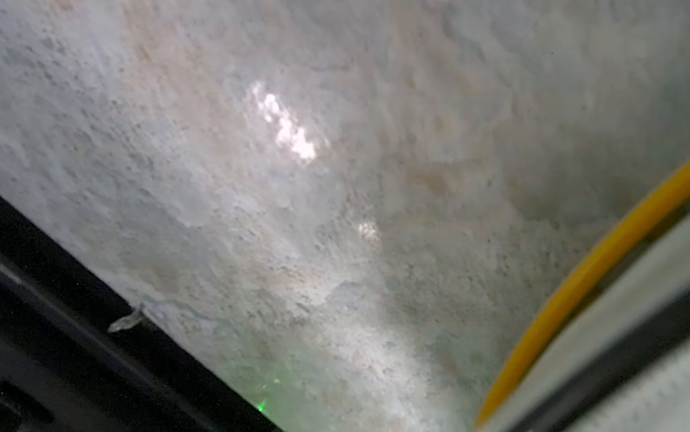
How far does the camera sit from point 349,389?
128 mm

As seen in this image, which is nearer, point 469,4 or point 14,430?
point 469,4

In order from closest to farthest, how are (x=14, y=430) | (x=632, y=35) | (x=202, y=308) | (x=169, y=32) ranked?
(x=632, y=35), (x=169, y=32), (x=202, y=308), (x=14, y=430)

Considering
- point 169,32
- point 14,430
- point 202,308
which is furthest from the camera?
point 14,430

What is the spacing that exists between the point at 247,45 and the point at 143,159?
0.115 ft

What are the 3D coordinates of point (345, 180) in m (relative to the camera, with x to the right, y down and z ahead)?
(0.001, -0.006, 0.110)

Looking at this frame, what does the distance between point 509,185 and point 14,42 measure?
0.10 metres

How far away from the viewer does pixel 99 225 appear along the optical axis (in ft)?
0.42

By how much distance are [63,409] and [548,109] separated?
146mm

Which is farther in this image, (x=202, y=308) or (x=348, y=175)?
(x=202, y=308)

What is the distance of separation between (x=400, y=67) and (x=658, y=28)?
0.153 ft

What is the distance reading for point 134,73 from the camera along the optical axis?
0.11 meters

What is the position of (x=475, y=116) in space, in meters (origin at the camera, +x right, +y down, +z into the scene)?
(0.026, -0.018, 0.098)

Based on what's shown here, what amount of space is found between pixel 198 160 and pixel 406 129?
0.05 meters

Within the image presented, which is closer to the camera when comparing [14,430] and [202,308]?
[202,308]

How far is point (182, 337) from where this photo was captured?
135 millimetres

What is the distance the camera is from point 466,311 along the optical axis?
112 millimetres

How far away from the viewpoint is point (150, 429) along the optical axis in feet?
0.47

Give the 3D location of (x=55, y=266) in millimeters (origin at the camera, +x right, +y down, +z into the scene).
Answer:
(-75, 14, 141)

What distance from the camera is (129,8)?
0.359 feet

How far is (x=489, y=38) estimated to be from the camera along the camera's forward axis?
0.09 m

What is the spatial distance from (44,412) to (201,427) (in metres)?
0.04

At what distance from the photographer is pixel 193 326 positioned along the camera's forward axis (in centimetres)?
13.3
